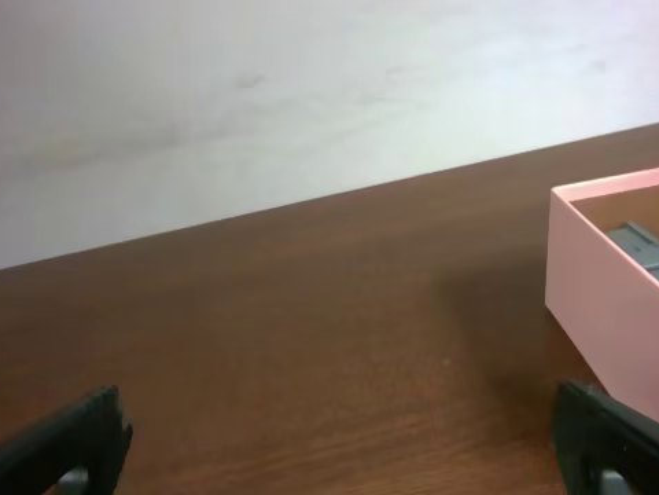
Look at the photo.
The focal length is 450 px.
1. Report the depth value at the spot at pixel [613, 200]. Measure in millimetres. Reply in plain English.
Looking through the camera, the spot at pixel [613, 200] is about 301mm away.
2. What's the depth to the spot at pixel [24, 167] in millimetres? Reply in plain English.
The camera is separated from the spot at pixel [24, 167] by 597mm.
3. What depth would a depth sensor at the camera report for the spot at pixel [172, 417] in millimetres? Reply in plain English.
The spot at pixel [172, 417] has a depth from the camera of 336mm.
